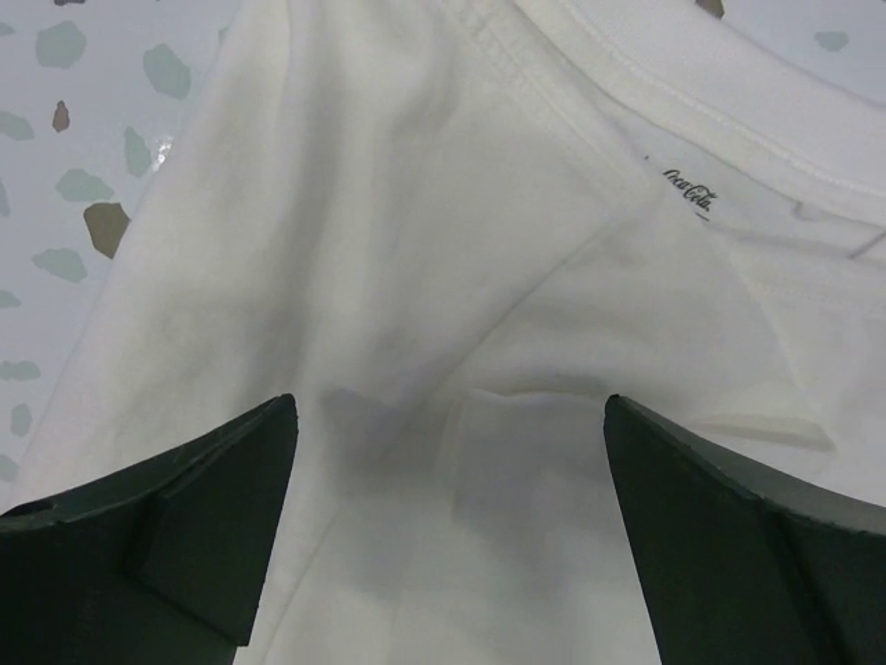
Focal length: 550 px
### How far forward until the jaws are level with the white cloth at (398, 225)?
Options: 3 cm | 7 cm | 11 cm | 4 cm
4 cm

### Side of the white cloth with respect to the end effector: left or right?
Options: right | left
left

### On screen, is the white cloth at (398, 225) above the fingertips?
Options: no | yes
yes

